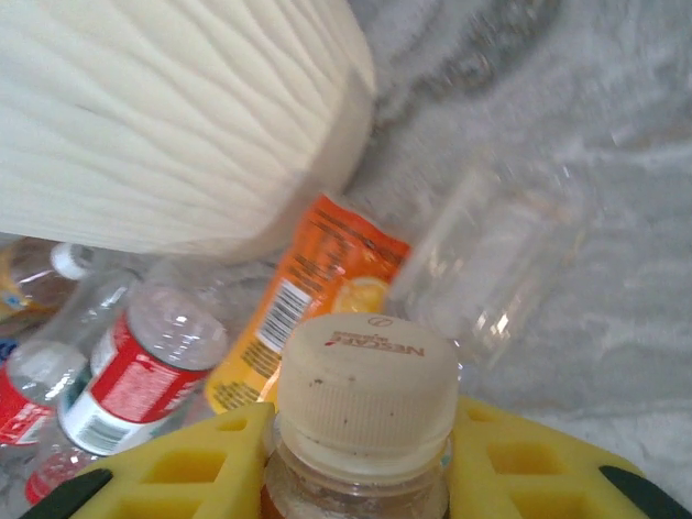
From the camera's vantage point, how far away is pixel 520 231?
229 mm

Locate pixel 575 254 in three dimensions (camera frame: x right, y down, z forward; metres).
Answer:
(0.116, -0.003, 0.216)

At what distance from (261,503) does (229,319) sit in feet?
0.640

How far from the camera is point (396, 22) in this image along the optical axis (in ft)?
0.944

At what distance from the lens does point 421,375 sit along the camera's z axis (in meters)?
0.068

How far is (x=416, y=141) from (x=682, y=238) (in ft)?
0.481

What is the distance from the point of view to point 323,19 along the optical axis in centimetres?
20.7

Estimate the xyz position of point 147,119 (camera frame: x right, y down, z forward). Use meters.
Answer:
(-0.070, -0.050, 0.152)

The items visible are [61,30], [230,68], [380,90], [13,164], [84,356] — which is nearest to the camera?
[61,30]

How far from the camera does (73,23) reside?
11.6cm

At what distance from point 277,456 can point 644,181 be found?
0.220 metres

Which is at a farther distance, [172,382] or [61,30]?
[172,382]

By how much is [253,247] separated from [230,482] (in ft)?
0.704

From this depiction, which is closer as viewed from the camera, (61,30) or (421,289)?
(61,30)

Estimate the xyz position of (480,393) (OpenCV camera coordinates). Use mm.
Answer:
(70, 70, 222)

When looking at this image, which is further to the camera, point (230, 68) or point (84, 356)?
point (84, 356)

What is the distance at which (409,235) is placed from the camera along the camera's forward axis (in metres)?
0.255

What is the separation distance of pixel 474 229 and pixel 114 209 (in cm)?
18.0

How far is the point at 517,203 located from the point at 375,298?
95mm

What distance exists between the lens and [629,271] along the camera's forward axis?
0.204 meters

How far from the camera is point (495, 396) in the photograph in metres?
0.219

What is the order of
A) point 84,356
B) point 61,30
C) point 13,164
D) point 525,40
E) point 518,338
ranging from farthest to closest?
point 84,356 → point 525,40 → point 518,338 → point 13,164 → point 61,30

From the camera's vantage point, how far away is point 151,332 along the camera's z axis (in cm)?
22.7
